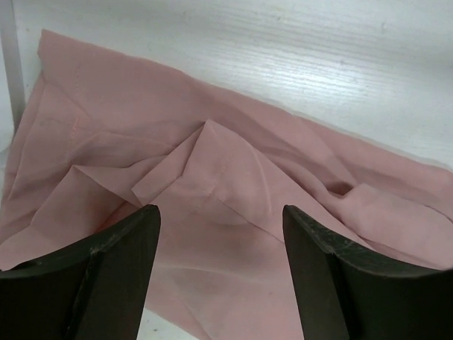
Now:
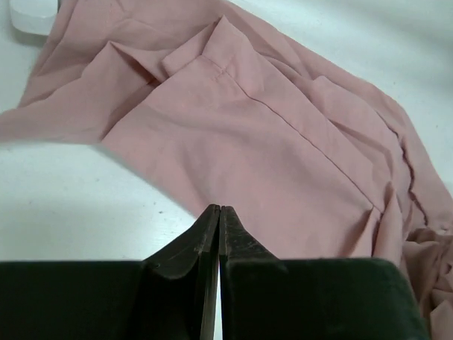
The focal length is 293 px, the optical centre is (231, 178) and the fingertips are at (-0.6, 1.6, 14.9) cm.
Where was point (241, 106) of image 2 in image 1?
[237, 240]
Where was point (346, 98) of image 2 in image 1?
[398, 214]
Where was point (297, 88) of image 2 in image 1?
[321, 205]
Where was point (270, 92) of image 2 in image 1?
[279, 214]
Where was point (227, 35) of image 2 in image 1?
[217, 144]
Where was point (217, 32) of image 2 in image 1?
[201, 143]
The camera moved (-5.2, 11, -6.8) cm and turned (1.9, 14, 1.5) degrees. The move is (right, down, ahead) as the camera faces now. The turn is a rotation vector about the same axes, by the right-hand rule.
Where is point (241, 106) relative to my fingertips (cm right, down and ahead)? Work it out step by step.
Match in image 1: (237, 240)
Lens distortion: small
Without the rotation = (237, 240) rotated by (-1.9, -14, -1.5) degrees = (166, 253)
Shift in y = 253 − 106 = 147 px
Pixels from centre = 253 − 178 = 75 px
Depth = (focal length × move down − pixels from centre × move ahead) / shift = (293 × 11 − 75 × (-6.8)) / 147 = (3223 − (-510)) / 147 = 3733 / 147 = 25.4 cm
Right of the camera = (x − centre x) × depth / focal length = (241 − 231) × 25.4 / 293 = 0.9 cm
Down from the camera = (y − centre y) × depth / focal length = (106 − 178) × 25.4 / 293 = -6.2 cm
Offset = (right, down, depth) − fingertips = (0.9, -6.2, 25.4) − (-0.6, 1.6, 14.9) = (1.5, -7.8, 10.5) cm
Between the fingers? no
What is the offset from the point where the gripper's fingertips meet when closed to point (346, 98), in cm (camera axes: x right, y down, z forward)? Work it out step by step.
Match in image 1: (398, 214)
Lens distortion: small
Without the rotation = (398, 214) rotated by (-1.9, -14, -1.5) degrees = (315, 217)
Shift in y = 217 − 98 = 119 px
Pixels from centre = 217 − 178 = 39 px
Depth = (focal length × move down − pixels from centre × move ahead) / shift = (293 × 11 − 39 × (-6.8)) / 119 = (3223 − (-265.2)) / 119 = 3488.2 / 119 = 29.3 cm
Right of the camera = (x − centre x) × depth / focal length = (346 − 231) × 29.3 / 293 = 11.5 cm
Down from the camera = (y − centre y) × depth / focal length = (98 − 178) × 29.3 / 293 = -8.0 cm
Offset = (right, down, depth) − fingertips = (11.5, -8.0, 29.3) − (-0.6, 1.6, 14.9) = (12.1, -9.6, 14.4) cm
Between the fingers? no
